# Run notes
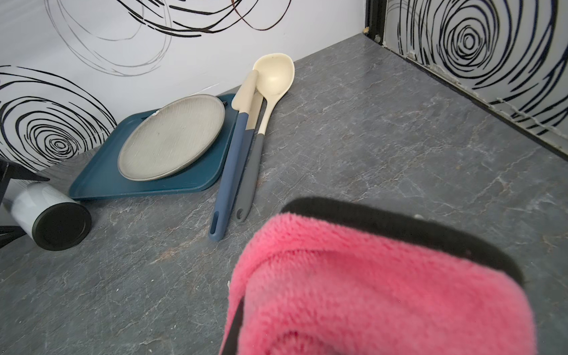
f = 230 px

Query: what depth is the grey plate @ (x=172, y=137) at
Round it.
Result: approximately 39 centimeters
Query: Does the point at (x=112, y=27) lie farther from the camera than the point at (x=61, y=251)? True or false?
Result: true
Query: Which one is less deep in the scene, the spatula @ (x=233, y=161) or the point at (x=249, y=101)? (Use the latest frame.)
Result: the spatula @ (x=233, y=161)
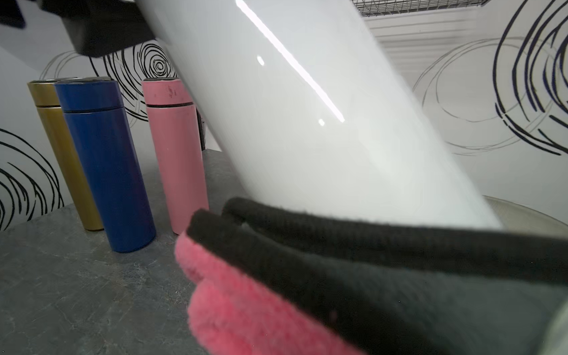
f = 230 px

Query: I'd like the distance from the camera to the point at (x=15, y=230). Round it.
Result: approximately 35 centimeters
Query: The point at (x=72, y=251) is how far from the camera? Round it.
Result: approximately 31 centimeters
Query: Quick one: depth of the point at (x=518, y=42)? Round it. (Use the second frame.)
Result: approximately 40 centimeters
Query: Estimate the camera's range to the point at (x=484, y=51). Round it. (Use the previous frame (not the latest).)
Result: approximately 33 centimeters
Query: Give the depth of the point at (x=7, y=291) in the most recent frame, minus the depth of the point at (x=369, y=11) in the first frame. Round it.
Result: -24 centimeters
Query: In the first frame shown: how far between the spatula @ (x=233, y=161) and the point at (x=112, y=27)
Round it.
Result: approximately 36 centimeters
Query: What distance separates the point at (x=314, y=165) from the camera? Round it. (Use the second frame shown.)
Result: approximately 6 centimeters
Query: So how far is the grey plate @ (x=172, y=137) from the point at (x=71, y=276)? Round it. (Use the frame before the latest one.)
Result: approximately 24 centimeters
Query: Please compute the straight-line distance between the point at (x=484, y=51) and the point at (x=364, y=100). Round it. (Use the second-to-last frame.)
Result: approximately 16 centimeters
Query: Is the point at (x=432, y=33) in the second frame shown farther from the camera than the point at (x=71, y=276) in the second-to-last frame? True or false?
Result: true
